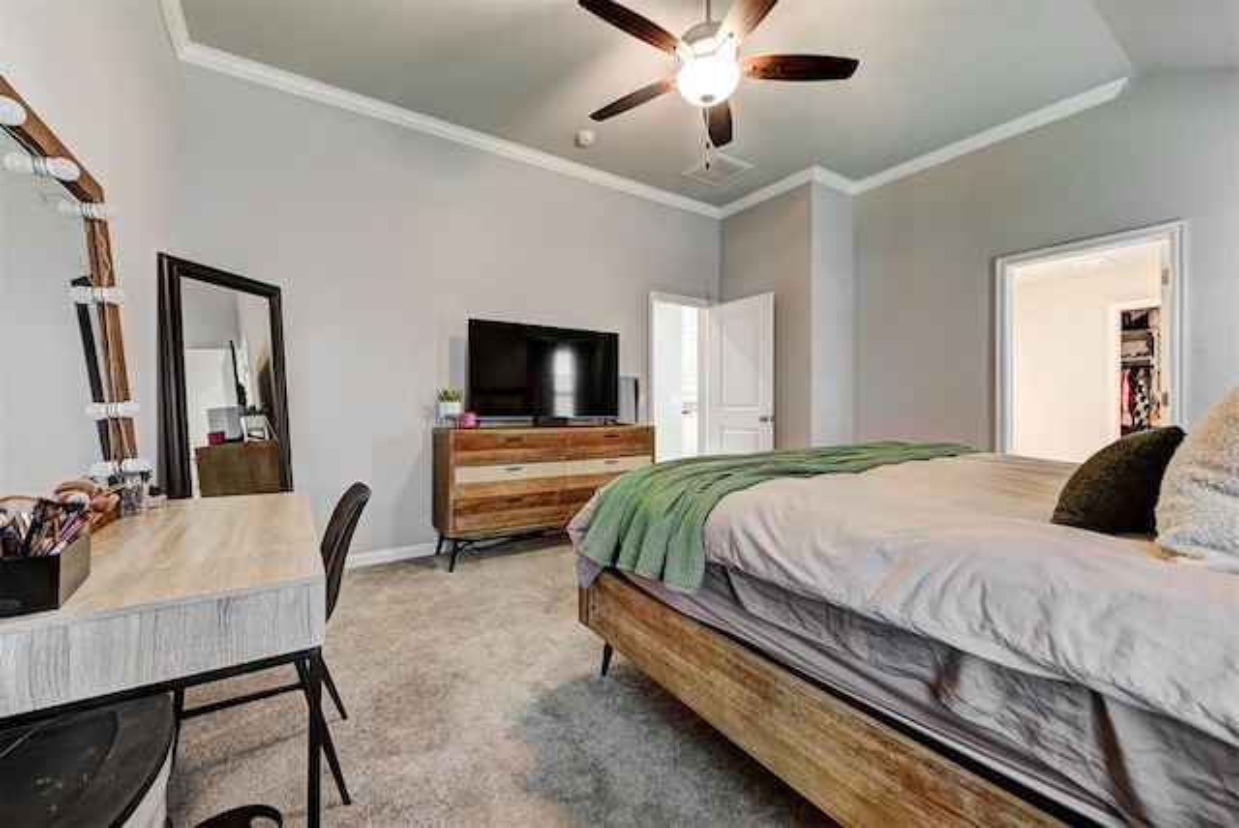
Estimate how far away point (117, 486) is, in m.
1.610
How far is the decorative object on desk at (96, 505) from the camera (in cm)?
131.7
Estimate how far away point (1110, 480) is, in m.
1.092
